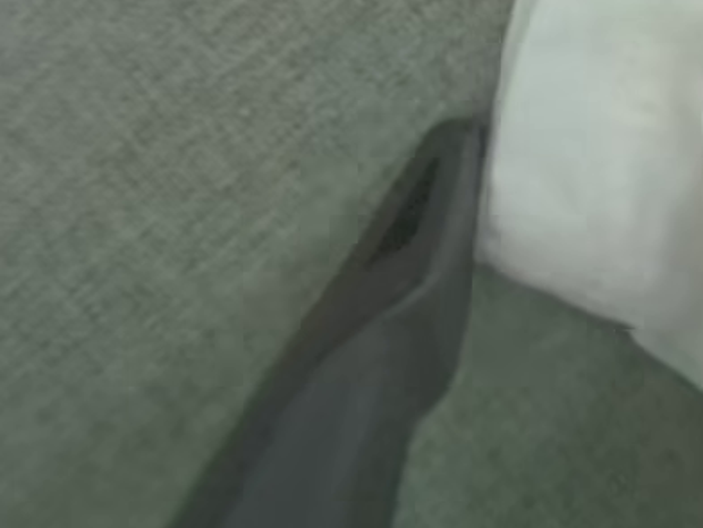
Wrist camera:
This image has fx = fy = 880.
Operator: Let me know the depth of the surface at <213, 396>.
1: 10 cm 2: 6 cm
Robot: 1
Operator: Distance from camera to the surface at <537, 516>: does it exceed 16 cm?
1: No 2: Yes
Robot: 1
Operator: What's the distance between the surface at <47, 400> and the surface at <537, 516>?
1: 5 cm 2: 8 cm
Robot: 1
